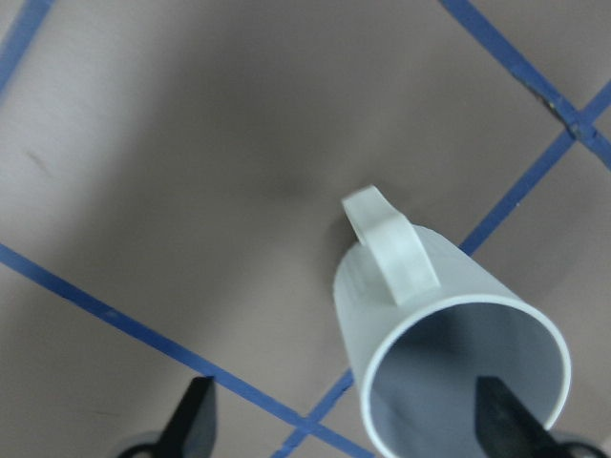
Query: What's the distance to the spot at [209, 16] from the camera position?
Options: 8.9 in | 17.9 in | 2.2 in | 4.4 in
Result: 8.9 in
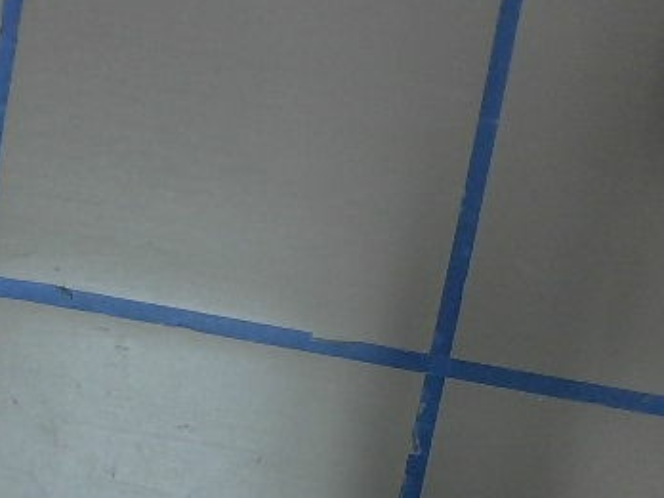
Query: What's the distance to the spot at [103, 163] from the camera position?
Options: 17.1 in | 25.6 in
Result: 17.1 in
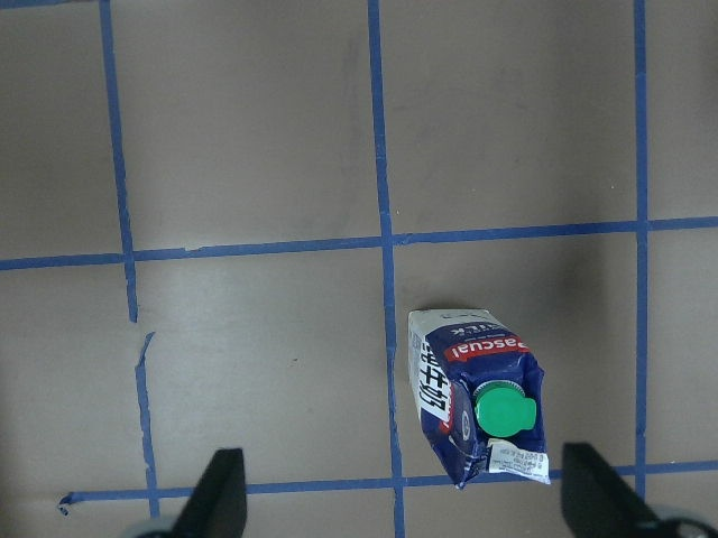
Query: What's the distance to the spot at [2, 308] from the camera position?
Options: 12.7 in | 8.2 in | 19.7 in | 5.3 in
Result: 19.7 in
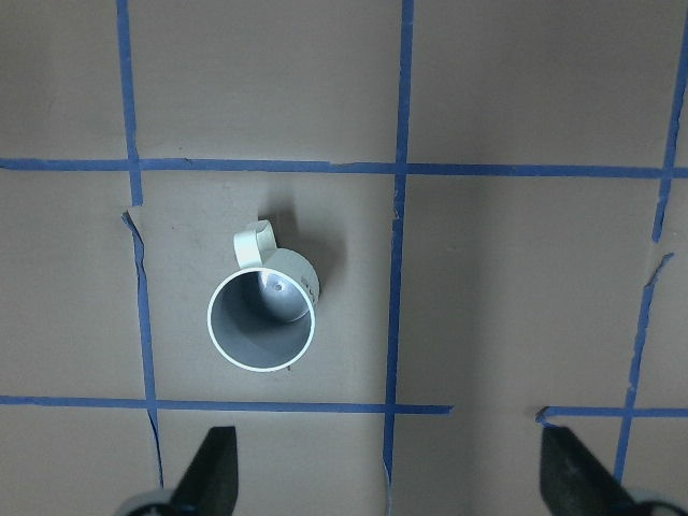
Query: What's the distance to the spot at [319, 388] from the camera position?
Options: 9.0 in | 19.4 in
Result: 19.4 in
